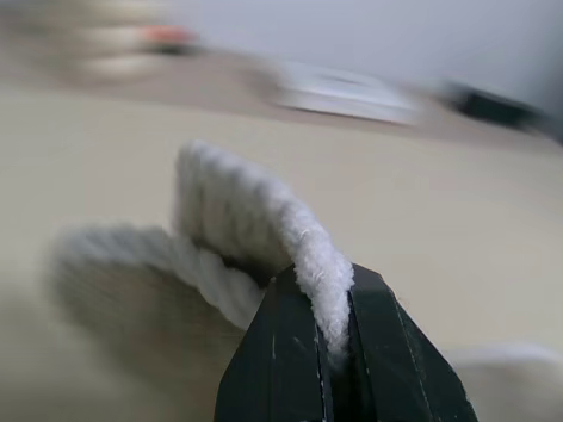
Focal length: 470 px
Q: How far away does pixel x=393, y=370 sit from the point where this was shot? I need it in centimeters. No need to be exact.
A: That's 6 centimeters.
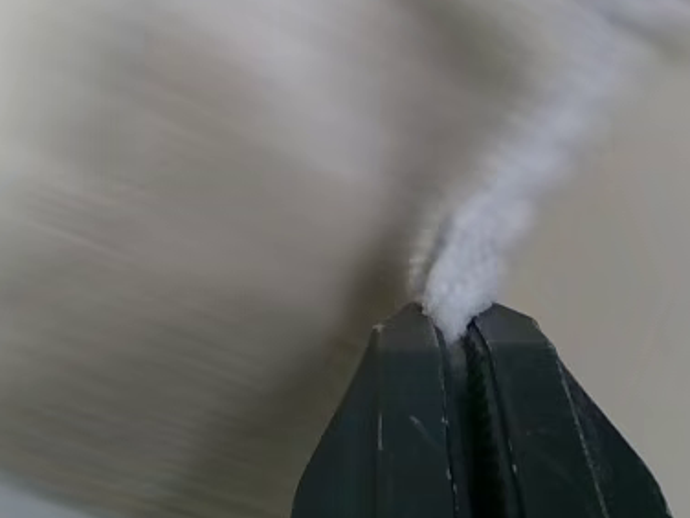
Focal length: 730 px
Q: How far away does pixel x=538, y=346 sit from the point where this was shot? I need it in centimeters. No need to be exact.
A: That's 8 centimeters.
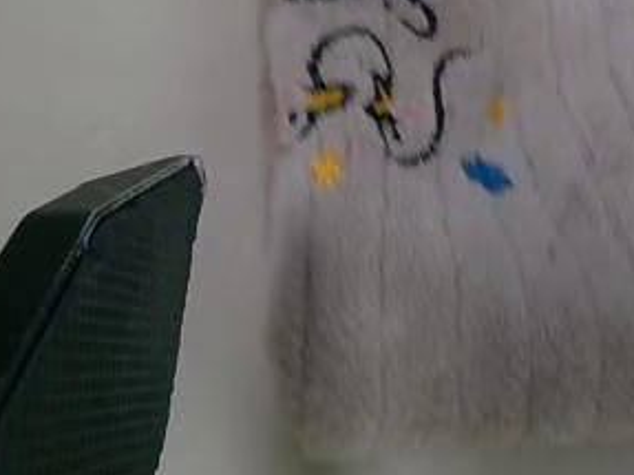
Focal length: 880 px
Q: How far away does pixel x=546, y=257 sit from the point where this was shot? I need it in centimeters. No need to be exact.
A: That's 15 centimeters.
